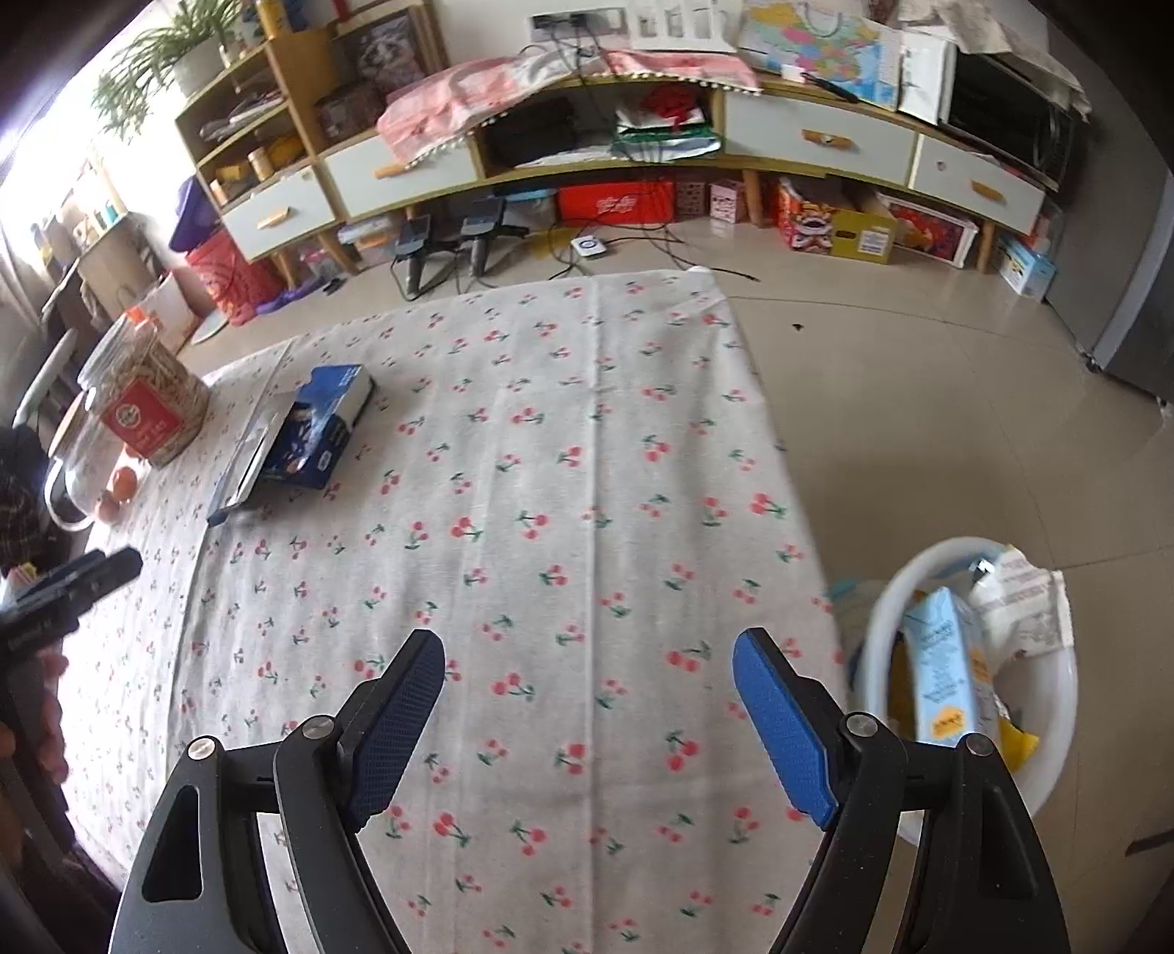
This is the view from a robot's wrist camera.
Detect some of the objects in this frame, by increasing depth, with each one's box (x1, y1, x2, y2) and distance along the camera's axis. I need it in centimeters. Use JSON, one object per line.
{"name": "light blue carton", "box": [903, 587, 999, 746], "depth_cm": 15.1}
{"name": "blue box", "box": [260, 365, 373, 489], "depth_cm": 25.8}
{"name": "yellow cardboard box", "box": [777, 175, 898, 263], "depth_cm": 75.0}
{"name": "red box", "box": [558, 180, 675, 225], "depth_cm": 88.7}

